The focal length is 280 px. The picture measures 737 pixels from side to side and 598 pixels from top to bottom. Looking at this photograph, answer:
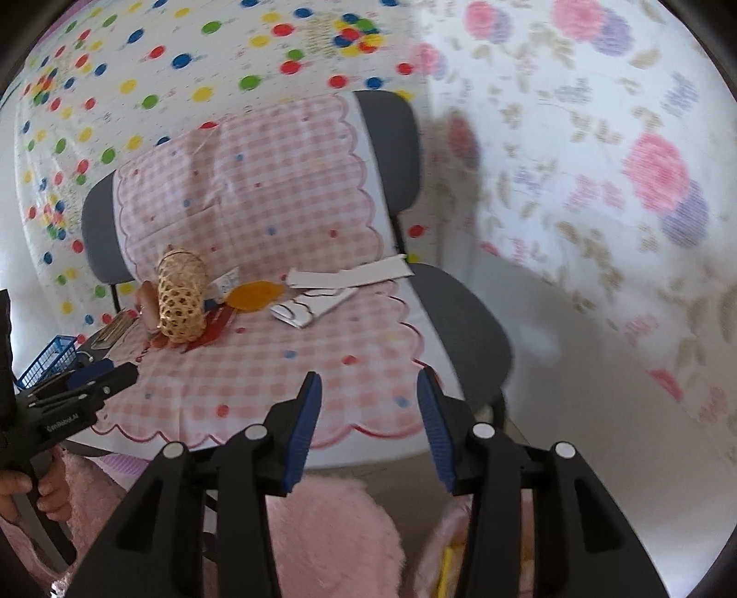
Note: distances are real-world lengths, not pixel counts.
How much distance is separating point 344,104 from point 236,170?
0.239 m

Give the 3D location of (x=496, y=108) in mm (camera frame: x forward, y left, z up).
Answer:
(427, -265, 415)

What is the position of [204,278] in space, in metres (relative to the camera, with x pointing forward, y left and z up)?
(0.391, 0.255, 0.050)

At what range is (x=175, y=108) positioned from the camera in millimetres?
442

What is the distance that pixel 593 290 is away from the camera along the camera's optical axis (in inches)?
14.20

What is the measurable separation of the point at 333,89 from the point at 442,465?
0.774m

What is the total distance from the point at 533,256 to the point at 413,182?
27.8 cm

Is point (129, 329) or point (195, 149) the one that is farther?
point (129, 329)

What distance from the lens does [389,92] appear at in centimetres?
43.6

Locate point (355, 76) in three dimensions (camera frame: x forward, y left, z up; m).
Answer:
(0.542, 0.031, 0.599)

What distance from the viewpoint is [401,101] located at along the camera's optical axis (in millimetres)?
437

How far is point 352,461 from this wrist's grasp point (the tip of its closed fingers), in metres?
0.139

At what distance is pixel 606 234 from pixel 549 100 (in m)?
0.245

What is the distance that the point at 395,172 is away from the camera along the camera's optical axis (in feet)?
1.545

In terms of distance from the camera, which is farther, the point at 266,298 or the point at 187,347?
the point at 266,298

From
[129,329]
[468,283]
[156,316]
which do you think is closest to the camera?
[156,316]

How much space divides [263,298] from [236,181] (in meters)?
0.230

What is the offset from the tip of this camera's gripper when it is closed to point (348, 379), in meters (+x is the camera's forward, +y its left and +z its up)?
(0.153, 0.020, -0.034)

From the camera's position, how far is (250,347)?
0.342 metres

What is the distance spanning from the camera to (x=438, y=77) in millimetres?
541

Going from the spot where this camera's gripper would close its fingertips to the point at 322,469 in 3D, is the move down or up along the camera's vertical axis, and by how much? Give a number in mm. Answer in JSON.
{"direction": "down", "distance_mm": 110}

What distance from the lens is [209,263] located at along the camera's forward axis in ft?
1.645

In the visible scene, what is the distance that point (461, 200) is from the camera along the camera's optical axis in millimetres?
675

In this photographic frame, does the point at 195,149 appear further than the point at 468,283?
No

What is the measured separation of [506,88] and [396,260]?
1.408 ft

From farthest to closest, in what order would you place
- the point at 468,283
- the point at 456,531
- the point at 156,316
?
the point at 468,283
the point at 156,316
the point at 456,531

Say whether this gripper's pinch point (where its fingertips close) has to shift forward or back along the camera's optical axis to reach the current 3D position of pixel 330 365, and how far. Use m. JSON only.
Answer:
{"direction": "forward", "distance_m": 0.175}
